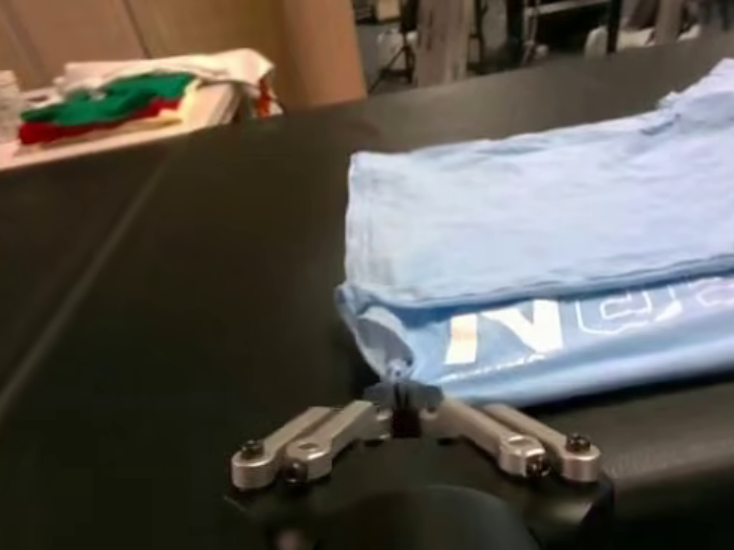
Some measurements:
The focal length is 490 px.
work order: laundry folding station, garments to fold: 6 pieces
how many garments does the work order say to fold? 6 pieces
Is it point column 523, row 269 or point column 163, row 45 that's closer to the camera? point column 523, row 269
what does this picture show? a robot gripper is pinching the corner of a folded light blue garment on a dark table.
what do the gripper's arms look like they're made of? they look like silvery metal.
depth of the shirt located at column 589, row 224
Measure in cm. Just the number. 32.0
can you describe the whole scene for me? a metal gripper reaches in from the bottom and holds the corner of a light blue piece of clothing with pale lettering, lying on a black surface. a pile of white, green, red and yellowish cloth sits at the upper left. behind the table there's a tan wall or panel and some blurry clutter.
